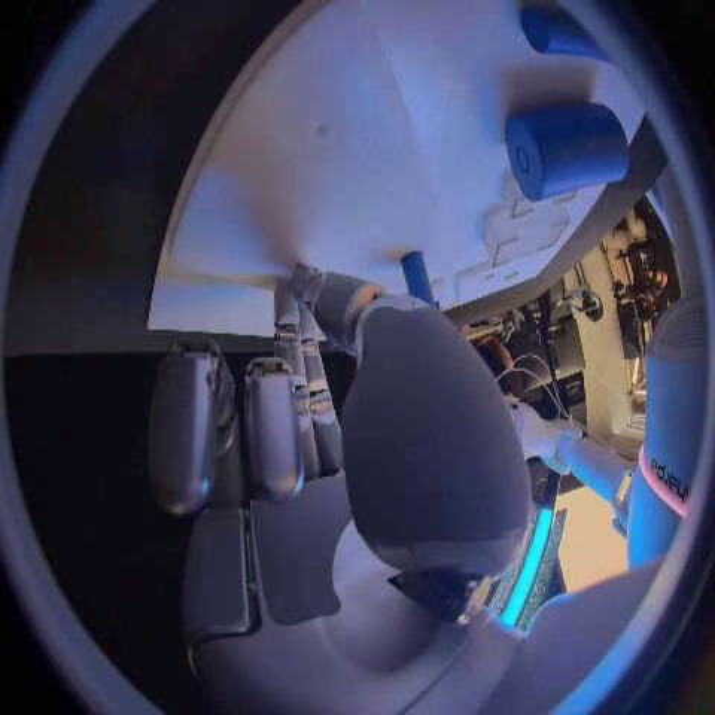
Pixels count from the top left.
Question: the depth at the small blue peg at (417, 274) in centimeters?
Answer: 12.6 cm

Question: depth of the spot at (215, 323)
Measure in centimeters.
Answer: 17.1 cm

Question: Could you estimate how far the spot at (213, 239) is from the camera in centimeters?
Answer: 8.0 cm

Question: What's the 3D distance the small blue peg at (417, 274) to the spot at (495, 192) in centimeters?
Answer: 7.0 cm

Question: which one closer to camera, the spot at (449, 143) or the spot at (498, 218)?
Answer: the spot at (449, 143)

Question: Given the spot at (341, 186) and the spot at (234, 280), return the one closer to the camera.
Answer: the spot at (341, 186)

